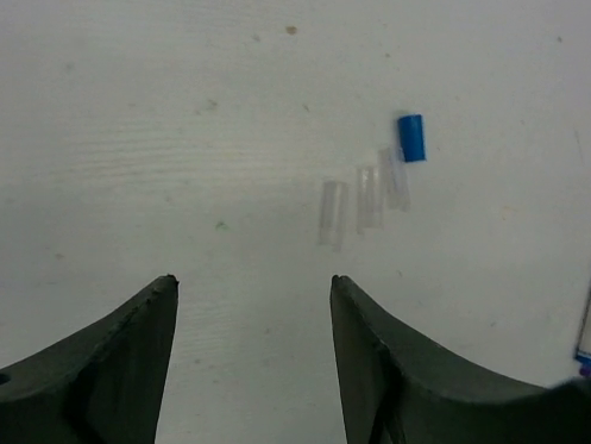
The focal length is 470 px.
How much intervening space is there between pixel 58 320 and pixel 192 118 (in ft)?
0.412

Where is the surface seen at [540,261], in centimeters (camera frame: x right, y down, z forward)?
(19.9, 3.2, 38.0)

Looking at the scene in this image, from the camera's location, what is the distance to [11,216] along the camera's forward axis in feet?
0.717

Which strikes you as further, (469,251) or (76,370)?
(469,251)

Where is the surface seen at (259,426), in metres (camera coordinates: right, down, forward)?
(-0.022, 0.122, 0.280)

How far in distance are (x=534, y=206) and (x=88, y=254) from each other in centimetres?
33.0

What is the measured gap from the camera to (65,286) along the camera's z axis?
23.1 centimetres

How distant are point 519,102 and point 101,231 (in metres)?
0.318

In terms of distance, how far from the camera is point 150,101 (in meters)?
0.244

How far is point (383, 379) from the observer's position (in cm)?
7.9

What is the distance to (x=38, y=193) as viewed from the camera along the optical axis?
223mm

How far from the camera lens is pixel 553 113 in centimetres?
38.0

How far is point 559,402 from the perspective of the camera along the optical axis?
37 millimetres

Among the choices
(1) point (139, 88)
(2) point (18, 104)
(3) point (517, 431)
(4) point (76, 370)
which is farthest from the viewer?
(1) point (139, 88)

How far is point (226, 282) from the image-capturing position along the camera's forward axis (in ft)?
0.875

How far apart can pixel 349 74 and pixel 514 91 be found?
15.1 centimetres

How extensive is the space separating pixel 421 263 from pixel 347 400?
22.5 centimetres

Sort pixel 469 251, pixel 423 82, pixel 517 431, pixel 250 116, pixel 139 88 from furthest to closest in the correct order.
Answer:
pixel 469 251 > pixel 423 82 > pixel 250 116 > pixel 139 88 > pixel 517 431

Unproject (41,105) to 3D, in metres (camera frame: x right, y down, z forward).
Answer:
(-0.125, -0.057, 0.222)

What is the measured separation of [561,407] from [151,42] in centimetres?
25.3

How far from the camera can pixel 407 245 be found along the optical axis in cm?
32.1

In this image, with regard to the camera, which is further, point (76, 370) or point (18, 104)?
point (18, 104)

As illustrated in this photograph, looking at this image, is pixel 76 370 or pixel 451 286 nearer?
pixel 76 370
